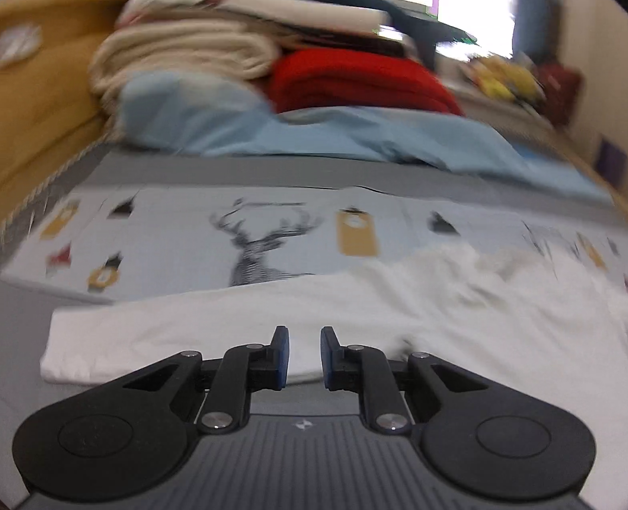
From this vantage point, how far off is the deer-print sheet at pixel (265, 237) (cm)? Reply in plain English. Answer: Along the camera's viewing axis, the deer-print sheet at pixel (265, 237) is 45.2 cm out.
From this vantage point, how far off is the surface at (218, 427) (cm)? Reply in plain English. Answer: Along the camera's viewing axis, the surface at (218, 427) is 5.6 cm out.
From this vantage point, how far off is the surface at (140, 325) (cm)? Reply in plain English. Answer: Along the camera's viewing axis, the surface at (140, 325) is 31.4 cm out.
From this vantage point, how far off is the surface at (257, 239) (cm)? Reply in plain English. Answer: Along the camera's viewing axis, the surface at (257, 239) is 44.8 cm out.
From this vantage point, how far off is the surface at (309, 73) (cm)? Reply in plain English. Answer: Along the camera's viewing axis, the surface at (309, 73) is 67.1 cm out.
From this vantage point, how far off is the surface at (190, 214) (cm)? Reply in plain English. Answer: Along the camera's viewing axis, the surface at (190, 214) is 49.2 cm out.
